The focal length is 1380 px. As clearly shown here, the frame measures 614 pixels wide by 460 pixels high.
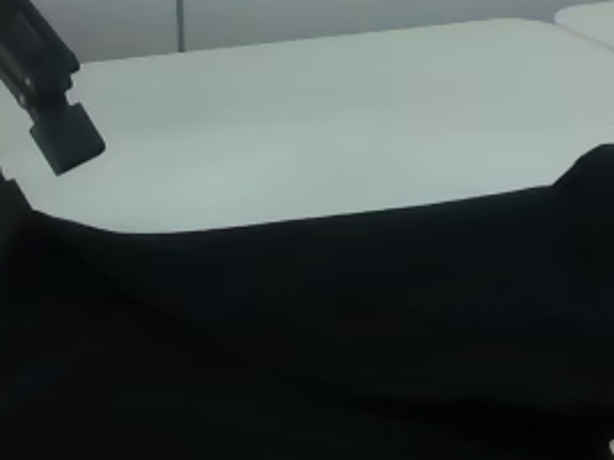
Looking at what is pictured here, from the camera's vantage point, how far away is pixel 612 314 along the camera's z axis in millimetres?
467

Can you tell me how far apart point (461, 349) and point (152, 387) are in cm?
10.0

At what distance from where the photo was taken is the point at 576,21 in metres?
0.822

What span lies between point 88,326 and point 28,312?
0.022 meters

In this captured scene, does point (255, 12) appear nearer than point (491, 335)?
No

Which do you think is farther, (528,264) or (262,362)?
(528,264)

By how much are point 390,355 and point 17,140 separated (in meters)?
0.269

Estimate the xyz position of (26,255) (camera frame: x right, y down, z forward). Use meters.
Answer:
(-0.100, 0.009, 0.491)

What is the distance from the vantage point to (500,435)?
1.323ft

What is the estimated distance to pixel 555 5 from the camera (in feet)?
2.925

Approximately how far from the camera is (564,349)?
1.467 ft

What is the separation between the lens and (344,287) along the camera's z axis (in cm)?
48.7

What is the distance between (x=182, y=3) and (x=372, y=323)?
0.403 meters

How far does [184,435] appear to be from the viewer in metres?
0.401

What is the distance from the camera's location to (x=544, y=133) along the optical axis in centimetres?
64.5

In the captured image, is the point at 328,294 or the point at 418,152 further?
the point at 418,152

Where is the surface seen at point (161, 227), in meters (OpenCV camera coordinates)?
(-0.057, -0.001, 0.546)

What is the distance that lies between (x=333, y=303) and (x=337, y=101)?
0.762 feet

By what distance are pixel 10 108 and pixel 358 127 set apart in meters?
0.176

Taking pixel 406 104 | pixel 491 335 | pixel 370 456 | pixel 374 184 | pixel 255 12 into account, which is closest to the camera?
pixel 370 456

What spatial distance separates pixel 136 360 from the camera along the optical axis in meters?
0.440

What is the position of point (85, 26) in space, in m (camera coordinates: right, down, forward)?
(-0.129, -0.119, 0.805)

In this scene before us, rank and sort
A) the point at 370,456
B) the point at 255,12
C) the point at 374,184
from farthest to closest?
the point at 255,12
the point at 374,184
the point at 370,456
